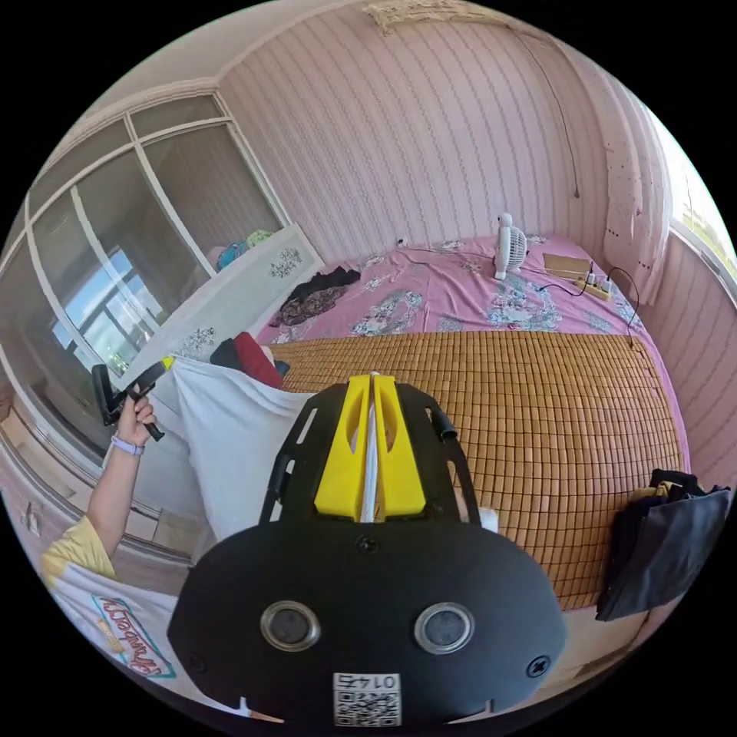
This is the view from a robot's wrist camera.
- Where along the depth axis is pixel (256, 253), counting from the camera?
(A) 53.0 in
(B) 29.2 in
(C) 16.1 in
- (A)
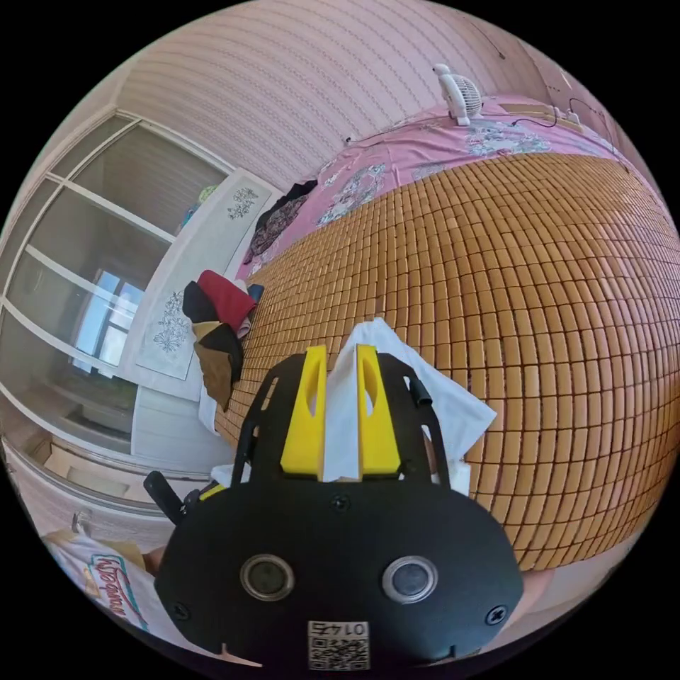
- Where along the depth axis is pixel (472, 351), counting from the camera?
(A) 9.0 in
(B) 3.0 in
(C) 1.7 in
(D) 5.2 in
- (A)
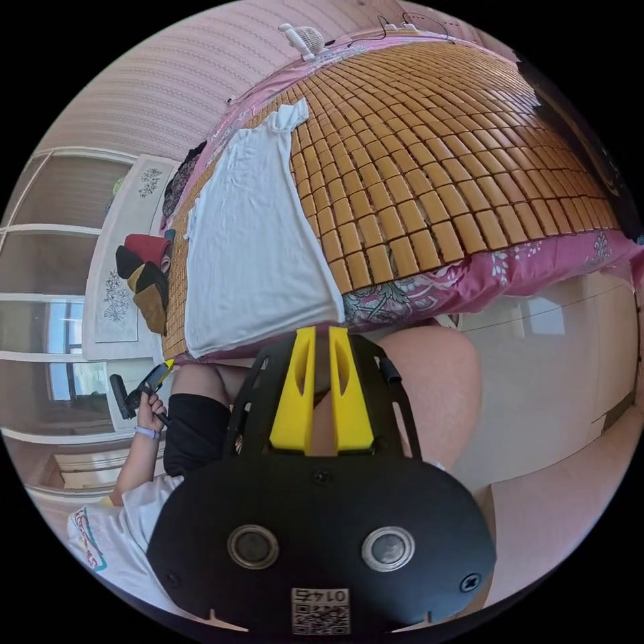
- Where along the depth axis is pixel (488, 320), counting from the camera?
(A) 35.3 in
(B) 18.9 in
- (B)
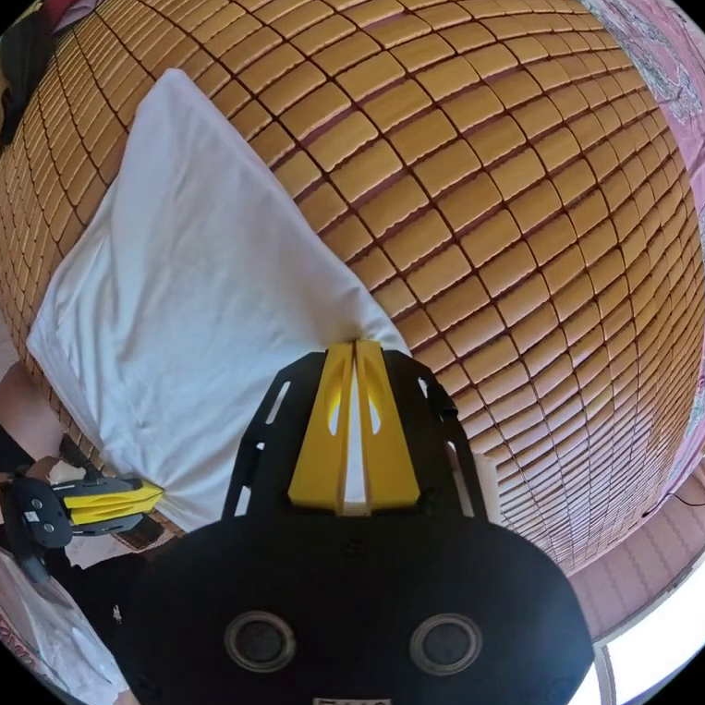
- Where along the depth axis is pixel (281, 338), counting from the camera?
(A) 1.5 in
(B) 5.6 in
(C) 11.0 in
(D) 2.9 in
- (B)
